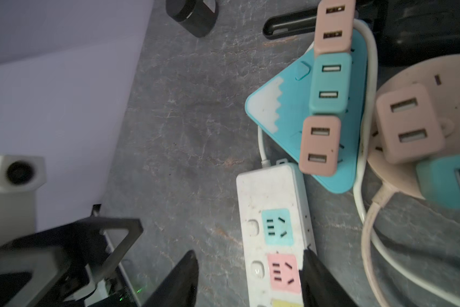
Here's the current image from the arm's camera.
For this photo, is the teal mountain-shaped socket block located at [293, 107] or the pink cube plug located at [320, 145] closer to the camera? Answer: the pink cube plug
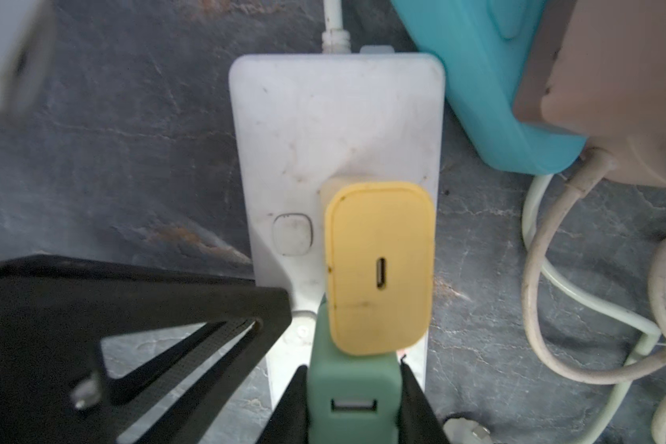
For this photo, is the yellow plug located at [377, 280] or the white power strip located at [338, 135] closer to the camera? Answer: the yellow plug
